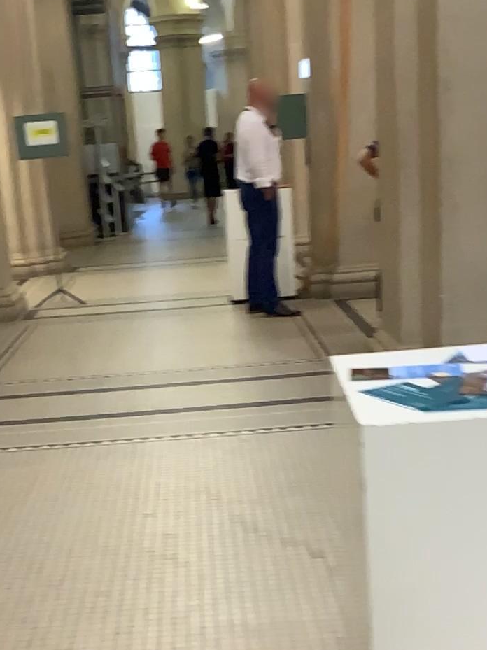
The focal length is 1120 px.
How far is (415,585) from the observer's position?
1.76 meters

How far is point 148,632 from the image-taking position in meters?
3.33

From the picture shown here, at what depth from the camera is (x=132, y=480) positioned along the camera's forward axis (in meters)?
4.85

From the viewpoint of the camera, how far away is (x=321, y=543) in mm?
3998

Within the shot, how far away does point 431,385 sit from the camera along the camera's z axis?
1944mm

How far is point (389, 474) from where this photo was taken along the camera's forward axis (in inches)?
68.4
